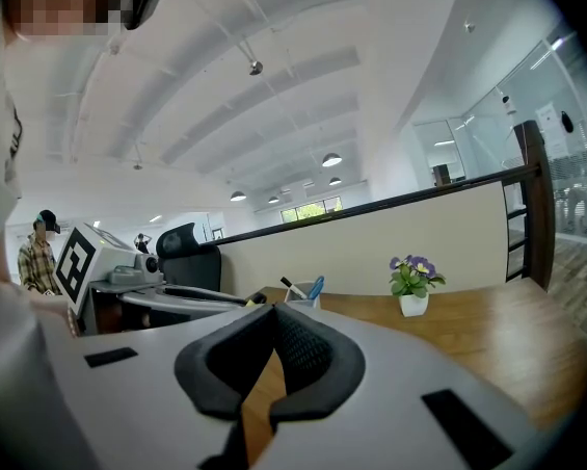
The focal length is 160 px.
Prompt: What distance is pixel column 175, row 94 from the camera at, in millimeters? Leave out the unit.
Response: 1504

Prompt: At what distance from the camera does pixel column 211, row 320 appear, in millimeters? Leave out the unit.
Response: 73

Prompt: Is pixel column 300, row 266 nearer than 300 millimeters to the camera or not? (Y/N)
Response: N

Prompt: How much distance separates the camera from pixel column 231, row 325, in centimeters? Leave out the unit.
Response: 7.2

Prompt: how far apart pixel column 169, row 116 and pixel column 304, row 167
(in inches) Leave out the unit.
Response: 170.1

